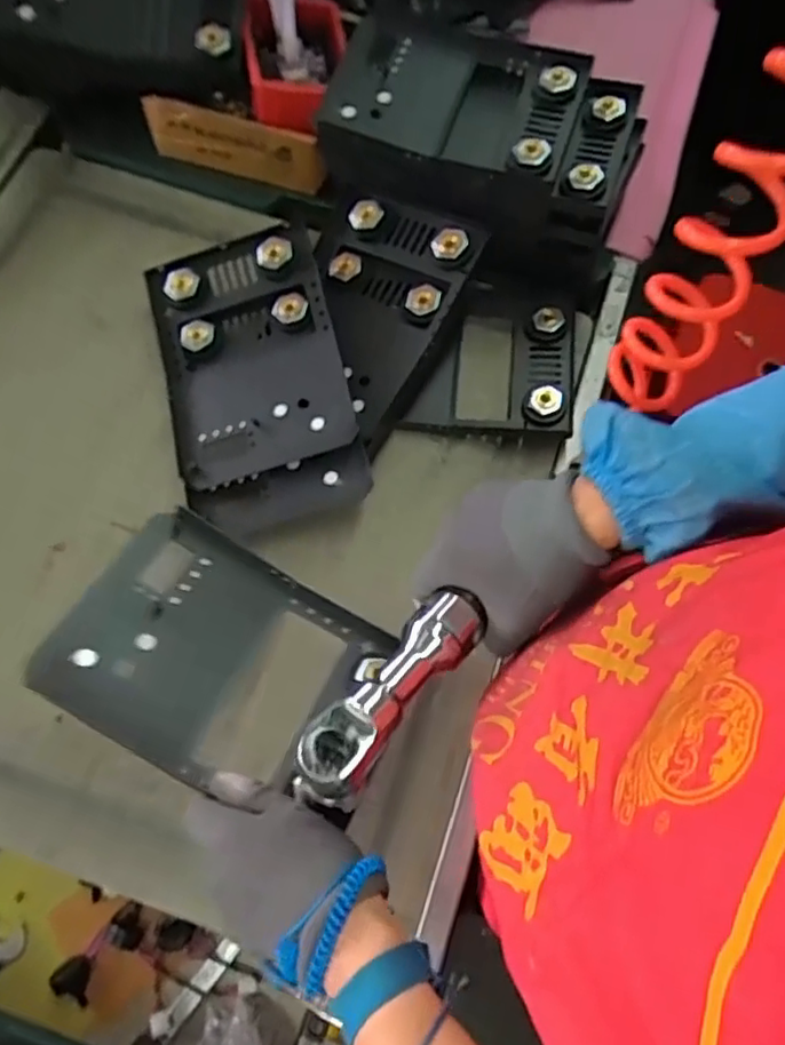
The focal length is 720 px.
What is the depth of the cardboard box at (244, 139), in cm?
71.9
